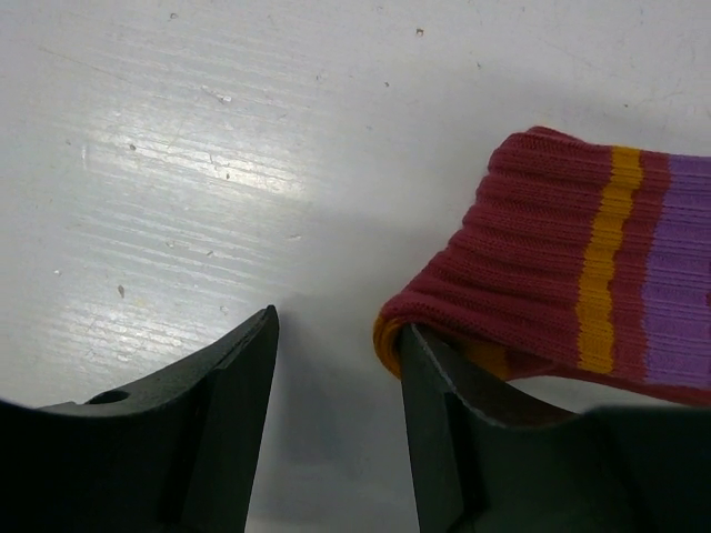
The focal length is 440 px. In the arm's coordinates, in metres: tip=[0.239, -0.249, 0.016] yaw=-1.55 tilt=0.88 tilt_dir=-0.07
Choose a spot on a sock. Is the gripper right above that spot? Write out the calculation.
Sock: pixel (573, 272)
Where the gripper would land: (334, 317)
Error right in the picture ~ 0.073 m
Error up in the picture ~ 0.018 m
Picture right, in the arm's axes = (cos(yaw), sin(yaw)) = (cos(-1.55), sin(-1.55)) = (0.021, -1.000)
Picture up, in the arm's axes = (-sin(yaw), cos(yaw)) = (1.000, 0.021)
Move = error right * picture right + error up * picture up = 0.073 * (0.021, -1.000) + 0.018 * (1.000, 0.021) = (0.020, -0.073) m
Target = tip + move = (0.239, -0.249) + (0.020, -0.073) = (0.259, -0.322) m
Length of the move = sqrt(0.020**2 + (-0.073)**2) = 0.076 m
Lined up (within 0.02 m)? 0.076 >= 0.02, so no
